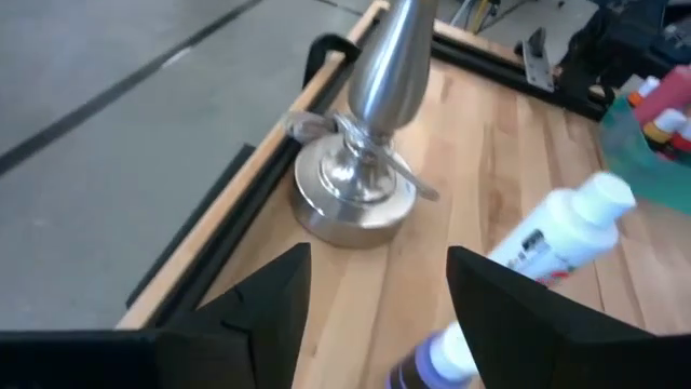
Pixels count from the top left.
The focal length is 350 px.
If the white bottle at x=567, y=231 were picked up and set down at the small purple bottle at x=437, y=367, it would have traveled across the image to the left.
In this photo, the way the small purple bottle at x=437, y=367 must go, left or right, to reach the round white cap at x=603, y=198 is right.
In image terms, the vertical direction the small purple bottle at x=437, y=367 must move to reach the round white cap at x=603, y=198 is up.
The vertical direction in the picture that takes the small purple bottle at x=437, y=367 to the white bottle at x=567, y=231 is up.
